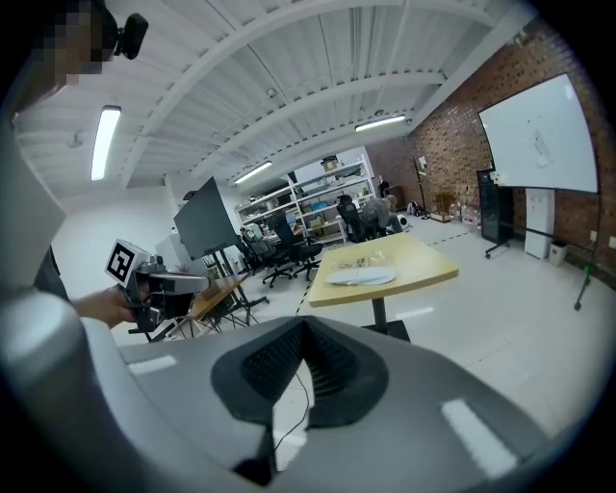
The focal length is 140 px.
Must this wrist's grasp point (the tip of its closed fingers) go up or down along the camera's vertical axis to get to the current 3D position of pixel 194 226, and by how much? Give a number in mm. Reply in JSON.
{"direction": "up", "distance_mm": 259}

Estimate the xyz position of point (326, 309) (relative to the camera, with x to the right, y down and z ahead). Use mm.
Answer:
(215, 748, 1552)

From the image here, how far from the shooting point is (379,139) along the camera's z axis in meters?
3.246

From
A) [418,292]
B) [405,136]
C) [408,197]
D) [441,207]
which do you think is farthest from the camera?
[408,197]

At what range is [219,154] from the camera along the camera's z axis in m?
2.320

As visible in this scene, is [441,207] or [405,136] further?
[405,136]

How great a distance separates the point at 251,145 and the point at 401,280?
143.28 inches

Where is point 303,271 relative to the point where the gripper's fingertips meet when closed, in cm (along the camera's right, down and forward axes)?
(-7.3, 47.9, 266.8)

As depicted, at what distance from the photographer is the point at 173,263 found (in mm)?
1838

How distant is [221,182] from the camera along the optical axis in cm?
376.5

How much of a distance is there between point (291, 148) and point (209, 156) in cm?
205.2

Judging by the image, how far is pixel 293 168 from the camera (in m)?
4.003

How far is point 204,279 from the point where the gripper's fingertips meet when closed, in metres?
0.215

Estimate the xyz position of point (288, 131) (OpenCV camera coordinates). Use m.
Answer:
(-0.427, -2.459, 2.695)

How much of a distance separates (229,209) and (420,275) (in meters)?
4.507

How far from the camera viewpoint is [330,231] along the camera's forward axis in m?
4.570

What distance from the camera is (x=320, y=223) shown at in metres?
3.627

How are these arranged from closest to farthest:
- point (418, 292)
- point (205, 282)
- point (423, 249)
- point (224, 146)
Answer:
point (205, 282)
point (423, 249)
point (418, 292)
point (224, 146)

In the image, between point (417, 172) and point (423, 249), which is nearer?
point (423, 249)

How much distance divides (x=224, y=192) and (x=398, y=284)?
183.84 inches

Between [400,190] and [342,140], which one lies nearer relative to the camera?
[342,140]

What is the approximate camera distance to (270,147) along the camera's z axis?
3.170 metres

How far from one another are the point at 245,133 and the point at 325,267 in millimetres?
2710

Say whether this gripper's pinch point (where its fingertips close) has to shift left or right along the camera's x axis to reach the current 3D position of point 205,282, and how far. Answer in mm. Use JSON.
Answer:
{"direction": "left", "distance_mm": 177}

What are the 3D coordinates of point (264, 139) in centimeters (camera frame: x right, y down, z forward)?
(-95.0, -228.3, 269.2)

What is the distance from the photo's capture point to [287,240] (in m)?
2.405

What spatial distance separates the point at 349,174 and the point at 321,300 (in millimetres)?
4002
